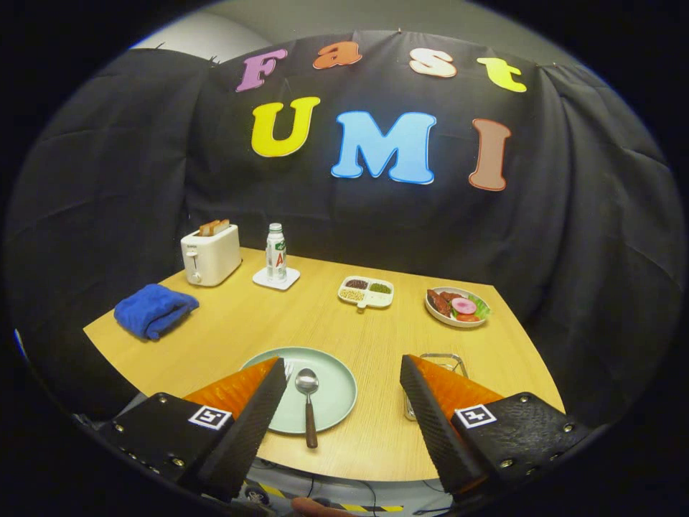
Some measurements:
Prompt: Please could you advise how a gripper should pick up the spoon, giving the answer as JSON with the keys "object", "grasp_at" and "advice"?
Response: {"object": "spoon", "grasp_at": "handle", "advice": "Close gently around the dark handle and lift slowly so as not to knock the plate beneath it."}

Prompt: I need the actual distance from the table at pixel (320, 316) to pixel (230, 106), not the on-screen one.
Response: 117.4 centimeters

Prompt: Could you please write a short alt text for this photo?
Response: A wide-angle view of a wooden table set with dishes and a toaster, in front of a black curtain with colourful letters.

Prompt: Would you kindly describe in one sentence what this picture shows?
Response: Two gripper fingers reach towards a light wooden table holding a white toaster with bread, a blue cloth, a bottle, a plate with a spoon and some food, with colourful letters on the black cloth behind.

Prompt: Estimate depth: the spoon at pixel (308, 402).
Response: 29.3 centimeters

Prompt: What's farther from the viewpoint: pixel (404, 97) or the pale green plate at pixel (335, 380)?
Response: Pixel (404, 97)

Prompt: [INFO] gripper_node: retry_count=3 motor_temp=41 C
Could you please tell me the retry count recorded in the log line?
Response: The retry count recorded is 3.

